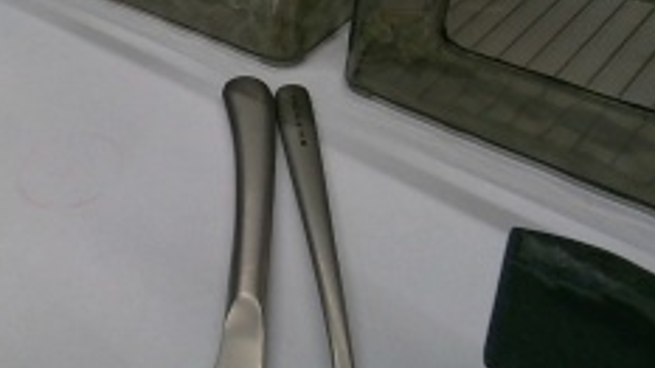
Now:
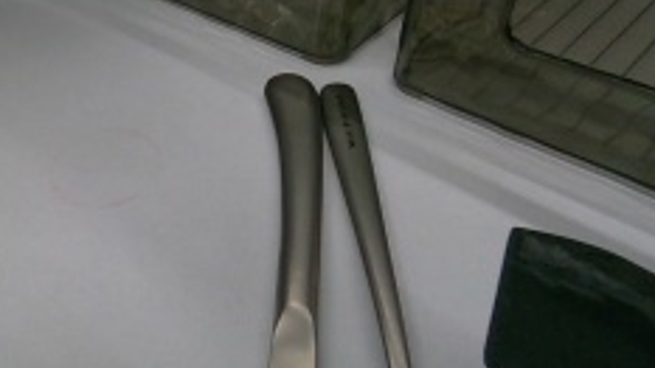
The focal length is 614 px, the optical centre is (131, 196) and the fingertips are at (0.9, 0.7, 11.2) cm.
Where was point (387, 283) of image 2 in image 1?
[331, 273]
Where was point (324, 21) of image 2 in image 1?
[279, 25]
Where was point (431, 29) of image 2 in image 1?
[376, 32]
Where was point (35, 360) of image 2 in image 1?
[5, 355]
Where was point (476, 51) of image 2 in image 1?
[418, 53]
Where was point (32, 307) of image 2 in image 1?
[1, 305]
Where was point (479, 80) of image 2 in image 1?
[423, 80]
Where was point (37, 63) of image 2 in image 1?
[7, 70]
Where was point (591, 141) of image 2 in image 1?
[526, 136]
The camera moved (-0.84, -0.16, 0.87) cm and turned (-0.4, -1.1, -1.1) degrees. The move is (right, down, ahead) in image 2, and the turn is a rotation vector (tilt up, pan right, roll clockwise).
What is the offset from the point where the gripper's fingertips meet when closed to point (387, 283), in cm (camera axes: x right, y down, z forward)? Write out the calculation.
Match in image 1: (331, 273)
Lens distortion: small
With the camera's turn undone = (331, 273) rotated by (0.4, 1.1, 1.1) degrees = (342, 273)
Shift in x = 342 − 387 = -45 px
Pixels from centre = 342 − 131 = 211 px
Depth = (focal length × move right − pixels from centre × move ahead) / shift = (614 × (-0.84) − 211 × 0.87) / (-45) = (-515.76 − 183.57) / (-45) = -699.33 / (-45) = 15.5 cm
Right of the camera = (x − centre x) × depth / focal length = (387 − 131) × 15.5 / 614 = 6.5 cm
Down from the camera = (y − centre y) × depth / focal length = (283 − 196) × 15.5 / 614 = 2.2 cm
Offset = (right, down, depth) − fingertips = (6.5, 2.2, 15.5) − (0.9, 0.7, 11.2) = (5.6, 1.5, 4.3) cm
Is that point where the fingertips would close? no
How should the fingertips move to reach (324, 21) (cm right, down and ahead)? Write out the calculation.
Match in image 1: (279, 25)
Lens distortion: small
With the camera's turn undone = (279, 25) rotated by (0.4, 1.1, 1.1) degrees = (295, 23)
Shift in x = 295 − 324 = -29 px
Pixels from centre = 295 − 131 = 164 px
Depth = (focal length × move right − pixels from centre × move ahead) / shift = (614 × (-0.84) − 164 × 0.87) / (-29) = (-515.76 − 142.68) / (-29) = -658.44 / (-29) = 22.7 cm
Right of the camera = (x − centre x) × depth / focal length = (324 − 131) × 22.7 / 614 = 7.1 cm
Down from the camera = (y − centre y) × depth / focal length = (21 − 196) × 22.7 / 614 = -6.5 cm
Offset = (right, down, depth) − fingertips = (7.1, -6.5, 22.7) − (0.9, 0.7, 11.2) = (6.2, -7.2, 11.5) cm
Is that point where the fingertips would close? no
